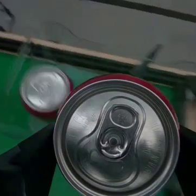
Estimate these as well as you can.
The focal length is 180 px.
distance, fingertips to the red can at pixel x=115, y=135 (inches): 1.0
